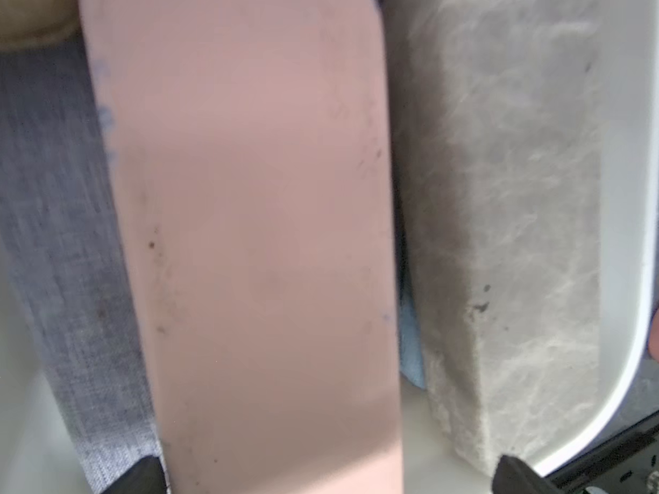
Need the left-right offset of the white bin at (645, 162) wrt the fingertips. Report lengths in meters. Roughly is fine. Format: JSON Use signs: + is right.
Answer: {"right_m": 0.12}
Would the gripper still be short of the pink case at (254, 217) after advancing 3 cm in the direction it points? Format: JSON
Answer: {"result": false}
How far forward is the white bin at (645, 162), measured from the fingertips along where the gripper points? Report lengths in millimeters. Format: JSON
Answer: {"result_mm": 75}
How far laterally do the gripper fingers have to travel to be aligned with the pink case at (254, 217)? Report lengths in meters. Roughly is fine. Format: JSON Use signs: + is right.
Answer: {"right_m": -0.02}
